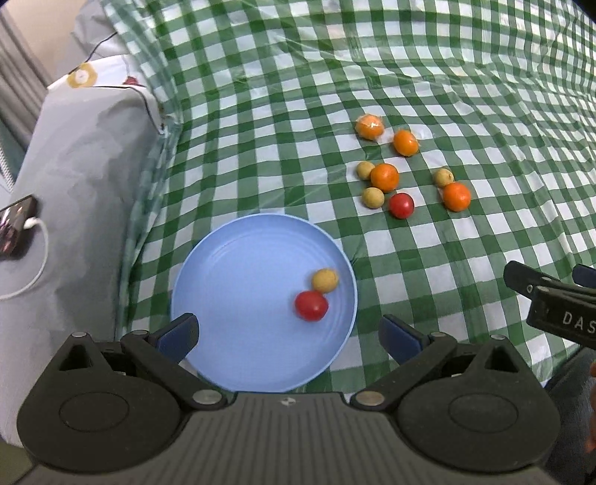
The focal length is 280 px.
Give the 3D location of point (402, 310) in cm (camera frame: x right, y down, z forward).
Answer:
(11.7, 6.4, 26.8)

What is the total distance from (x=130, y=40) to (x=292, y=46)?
304 millimetres

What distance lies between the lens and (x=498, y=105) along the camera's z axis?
37.7 centimetres

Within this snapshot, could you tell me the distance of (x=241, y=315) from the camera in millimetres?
288

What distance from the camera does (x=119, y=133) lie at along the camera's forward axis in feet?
1.089

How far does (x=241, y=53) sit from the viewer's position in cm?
42.4

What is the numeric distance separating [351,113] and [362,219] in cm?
19.9

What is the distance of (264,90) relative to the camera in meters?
0.458

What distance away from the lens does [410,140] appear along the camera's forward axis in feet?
1.114

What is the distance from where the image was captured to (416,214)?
1.044 ft

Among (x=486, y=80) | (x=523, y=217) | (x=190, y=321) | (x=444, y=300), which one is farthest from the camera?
(x=486, y=80)

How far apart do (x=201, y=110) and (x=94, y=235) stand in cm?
32.7

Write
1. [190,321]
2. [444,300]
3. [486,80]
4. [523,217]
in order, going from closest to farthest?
1. [190,321]
2. [444,300]
3. [523,217]
4. [486,80]

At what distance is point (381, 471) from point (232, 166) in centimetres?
39.8

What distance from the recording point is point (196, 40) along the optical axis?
15.37 inches

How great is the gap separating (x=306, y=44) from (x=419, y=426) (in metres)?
0.565

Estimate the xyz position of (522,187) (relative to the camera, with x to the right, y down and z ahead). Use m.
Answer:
(0.355, -0.095, 0.304)

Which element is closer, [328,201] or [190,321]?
[190,321]

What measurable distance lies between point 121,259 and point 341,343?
0.292 m

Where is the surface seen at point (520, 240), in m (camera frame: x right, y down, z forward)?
(0.305, -0.012, 0.274)

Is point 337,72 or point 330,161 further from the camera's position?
point 337,72

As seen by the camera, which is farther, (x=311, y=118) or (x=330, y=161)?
(x=311, y=118)

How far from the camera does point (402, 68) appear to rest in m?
0.423
